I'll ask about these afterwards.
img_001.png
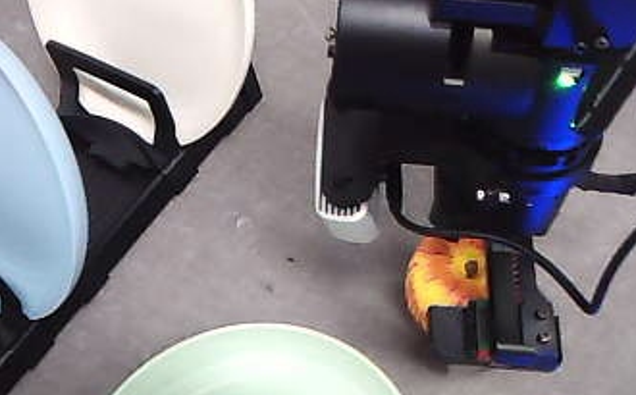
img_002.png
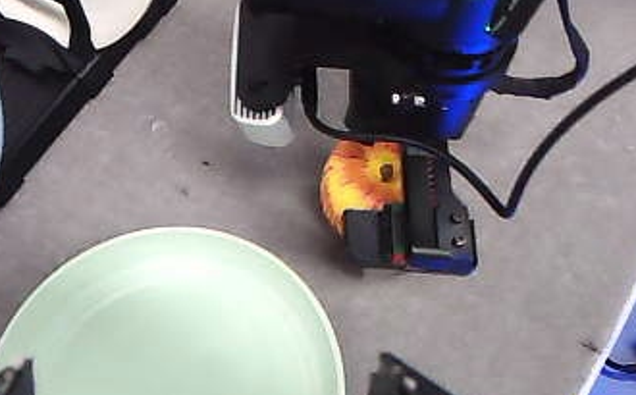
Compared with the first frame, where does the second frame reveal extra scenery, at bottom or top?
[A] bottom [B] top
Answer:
A
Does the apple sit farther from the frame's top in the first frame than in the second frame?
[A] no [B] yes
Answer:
B
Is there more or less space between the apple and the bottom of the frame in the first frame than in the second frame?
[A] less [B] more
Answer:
A
